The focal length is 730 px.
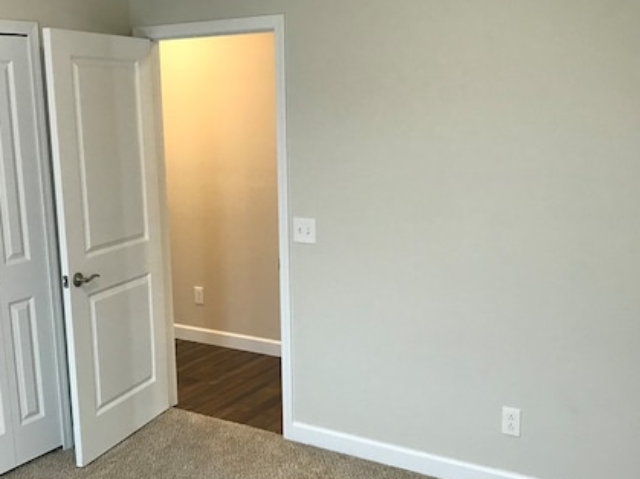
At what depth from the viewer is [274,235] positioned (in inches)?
181

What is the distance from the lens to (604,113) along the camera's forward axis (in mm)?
2604

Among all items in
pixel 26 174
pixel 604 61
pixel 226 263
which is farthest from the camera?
pixel 226 263

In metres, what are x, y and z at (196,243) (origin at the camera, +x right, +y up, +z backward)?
(-0.84, -0.03, -4.93)

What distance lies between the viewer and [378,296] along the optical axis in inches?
124

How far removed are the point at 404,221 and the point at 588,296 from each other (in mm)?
761

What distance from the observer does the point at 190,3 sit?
11.1 ft

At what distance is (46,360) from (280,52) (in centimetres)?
173

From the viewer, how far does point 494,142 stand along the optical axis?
2806mm

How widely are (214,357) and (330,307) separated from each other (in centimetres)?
170

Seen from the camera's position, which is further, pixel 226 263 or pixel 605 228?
pixel 226 263

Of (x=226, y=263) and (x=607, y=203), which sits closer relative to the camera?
(x=607, y=203)

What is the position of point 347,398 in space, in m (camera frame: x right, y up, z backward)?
(0.12, -0.73, -3.32)

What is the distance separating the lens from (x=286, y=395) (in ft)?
11.4

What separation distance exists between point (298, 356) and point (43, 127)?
1.53 metres

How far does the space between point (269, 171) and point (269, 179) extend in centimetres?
5

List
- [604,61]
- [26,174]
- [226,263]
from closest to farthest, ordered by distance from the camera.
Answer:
[604,61]
[26,174]
[226,263]

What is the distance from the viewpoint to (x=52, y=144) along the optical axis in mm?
2933

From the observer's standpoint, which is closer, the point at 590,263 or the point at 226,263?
the point at 590,263

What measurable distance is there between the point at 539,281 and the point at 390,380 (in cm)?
80

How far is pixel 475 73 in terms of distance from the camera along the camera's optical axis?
2801 mm

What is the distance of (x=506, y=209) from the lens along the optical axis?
282cm

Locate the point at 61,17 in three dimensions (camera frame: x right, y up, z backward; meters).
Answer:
(-1.13, 0.97, -3.20)
